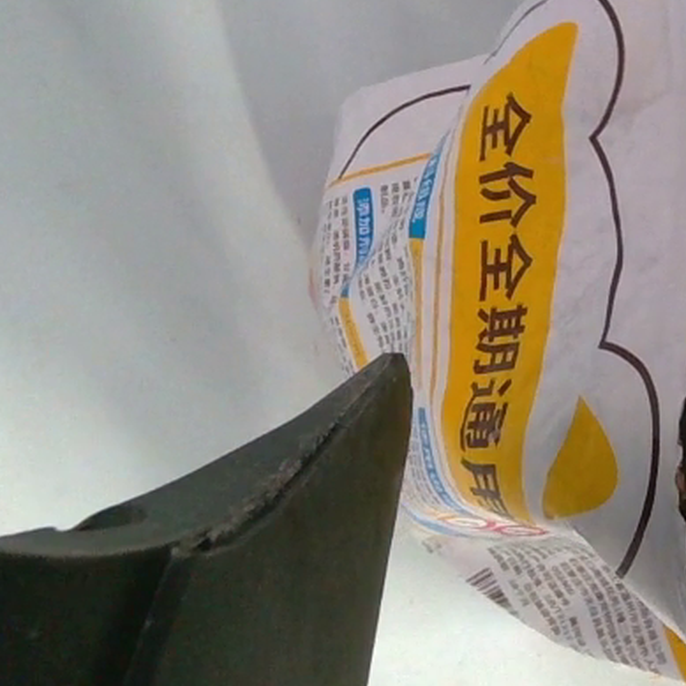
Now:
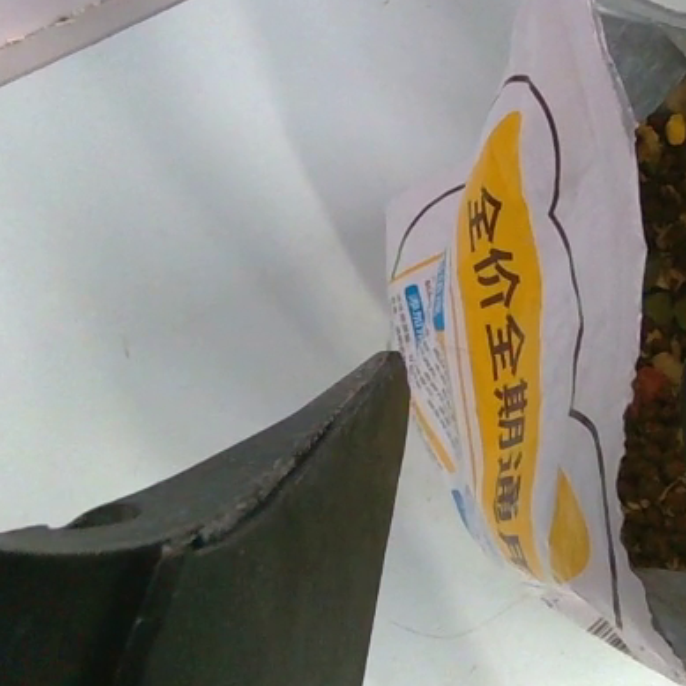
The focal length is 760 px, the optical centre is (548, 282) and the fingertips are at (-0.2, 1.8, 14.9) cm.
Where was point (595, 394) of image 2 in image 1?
[642, 330]
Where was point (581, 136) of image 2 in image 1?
[654, 64]
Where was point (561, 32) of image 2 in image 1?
out of view
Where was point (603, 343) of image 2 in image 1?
[655, 280]
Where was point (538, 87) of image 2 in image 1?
[611, 2]
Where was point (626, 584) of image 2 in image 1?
[661, 525]
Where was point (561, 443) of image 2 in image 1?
[584, 374]
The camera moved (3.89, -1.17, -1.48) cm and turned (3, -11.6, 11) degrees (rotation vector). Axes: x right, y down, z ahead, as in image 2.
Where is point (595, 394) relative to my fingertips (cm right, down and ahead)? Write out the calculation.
Match in image 1: (642, 330)
Lens distortion: small
With the camera's turn undone = (642, 330) rotated by (-3, 11.6, -11) degrees = (816, 338)
Parallax in x = 816 - 595 = 221 px
Pixels from centre = 816 - 548 = 268 px
Depth = (focal length * move right - pixels from centre * move ahead) / parallax = (760 * 3.89 - 268 * (-1.48)) / 221 = (2956.4 - (-396.64)) / 221 = 3353.04 / 221 = 15.2 cm
Right of the camera = (x - centre x) * depth / focal length = (595 - 548) * 15.2 / 760 = 0.9 cm
Down from the camera = (y - centre y) * depth / focal length = (394 - 282) * 15.2 / 760 = 2.2 cm
From the fingertips = (right, down, depth) - fingertips = (0.9, 2.2, 15.2) - (-0.2, 1.8, 14.9) = (1.1, 0.4, 0.3) cm
Between the fingers? yes
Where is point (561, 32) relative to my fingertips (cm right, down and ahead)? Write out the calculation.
Match in image 1: out of view, so can't triangulate
Estimated depth ≈ 16.4 cm
Right of the camera = (x - centre x) * depth / focal length = (561 - 548) * 16.4 / 760 = 0.3 cm
Down from the camera = (y - centre y) * depth / focal length = (32 - 282) * 16.4 / 760 = -5.4 cm
From the fingertips = (right, down, depth) - fingertips = (0.3, -5.4, 16.4) - (-0.2, 1.8, 14.9) = (0.5, -7.2, 1.5) cm
Between the fingers? no
